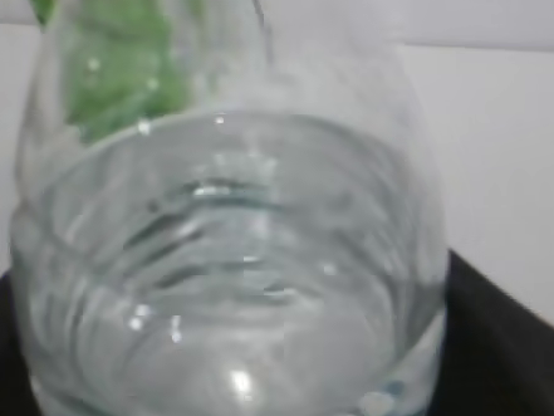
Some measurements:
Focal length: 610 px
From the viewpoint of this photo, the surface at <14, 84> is 10.9 inches away.
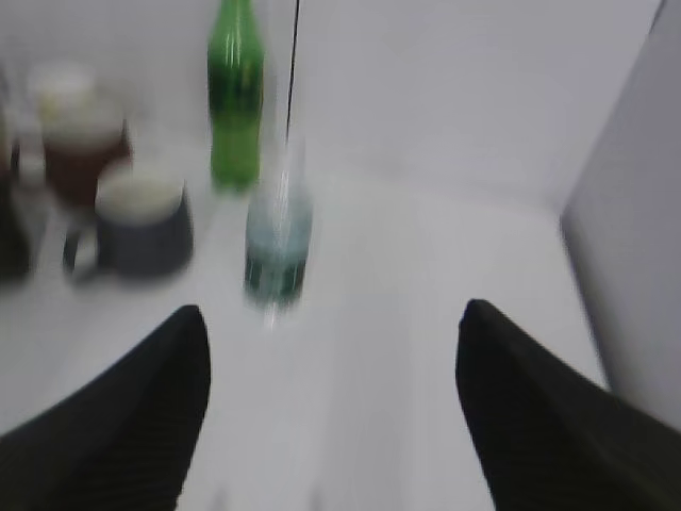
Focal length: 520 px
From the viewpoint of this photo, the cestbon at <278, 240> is 16.8 inches away.
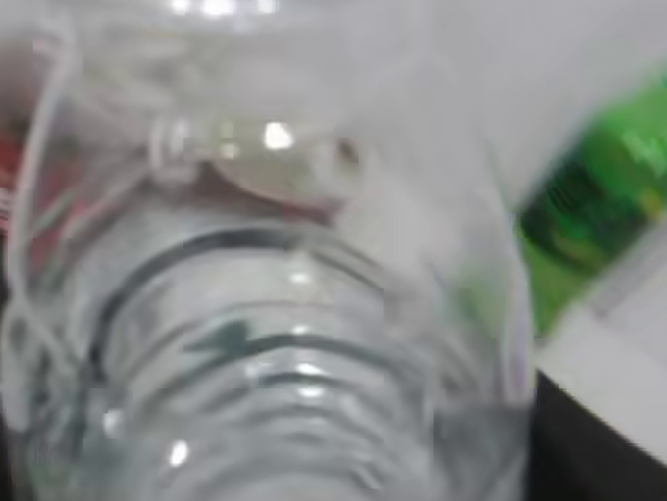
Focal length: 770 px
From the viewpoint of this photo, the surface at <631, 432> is 16.9 inches away.
